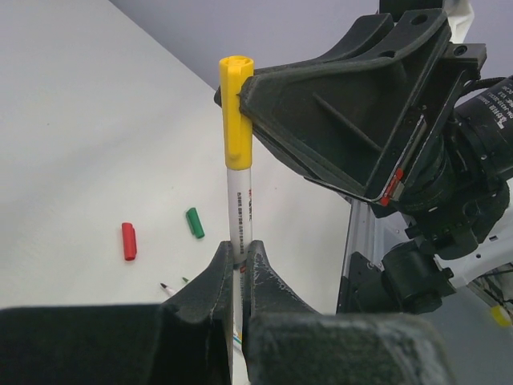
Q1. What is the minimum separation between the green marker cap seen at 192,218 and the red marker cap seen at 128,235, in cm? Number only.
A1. 8

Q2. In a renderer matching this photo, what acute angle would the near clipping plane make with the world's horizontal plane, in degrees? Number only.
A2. 54

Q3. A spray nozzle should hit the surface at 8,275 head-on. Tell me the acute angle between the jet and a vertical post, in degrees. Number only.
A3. 0

